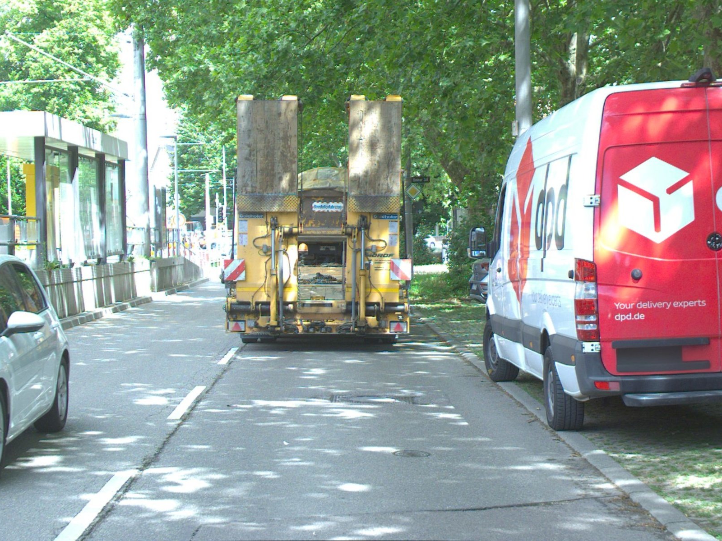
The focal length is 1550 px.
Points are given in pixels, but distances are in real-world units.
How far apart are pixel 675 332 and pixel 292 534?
3.77 meters

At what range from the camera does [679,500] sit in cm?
904

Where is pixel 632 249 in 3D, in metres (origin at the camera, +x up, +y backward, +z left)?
(0.15, -10.78, -1.89)

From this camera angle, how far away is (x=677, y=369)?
35.2ft

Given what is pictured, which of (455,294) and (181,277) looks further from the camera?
(181,277)

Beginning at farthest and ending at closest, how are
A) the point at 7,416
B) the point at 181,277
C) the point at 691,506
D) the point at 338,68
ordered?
the point at 181,277 > the point at 338,68 > the point at 7,416 > the point at 691,506

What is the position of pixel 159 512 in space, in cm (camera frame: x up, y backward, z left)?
(-138, -885, 116)

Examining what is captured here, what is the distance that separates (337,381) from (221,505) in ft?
26.7

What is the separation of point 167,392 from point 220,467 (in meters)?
5.18

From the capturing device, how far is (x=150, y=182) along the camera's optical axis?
41.9 meters

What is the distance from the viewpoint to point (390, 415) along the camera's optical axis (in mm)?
13740

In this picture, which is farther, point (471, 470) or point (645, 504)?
point (471, 470)

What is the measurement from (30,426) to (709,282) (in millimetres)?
4745

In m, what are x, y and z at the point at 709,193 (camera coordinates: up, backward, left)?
(0.53, -10.74, -2.42)

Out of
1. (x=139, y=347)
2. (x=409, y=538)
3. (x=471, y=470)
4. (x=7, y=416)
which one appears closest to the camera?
(x=409, y=538)

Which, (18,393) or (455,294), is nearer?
(18,393)

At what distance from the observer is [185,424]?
13123 mm

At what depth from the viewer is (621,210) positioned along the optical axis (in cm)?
1078

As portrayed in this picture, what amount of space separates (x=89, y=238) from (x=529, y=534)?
2311 centimetres

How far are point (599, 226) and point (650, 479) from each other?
1.88 m

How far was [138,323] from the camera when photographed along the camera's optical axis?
2824 cm

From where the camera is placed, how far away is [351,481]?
9.99 meters

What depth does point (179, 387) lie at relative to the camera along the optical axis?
16.2 m
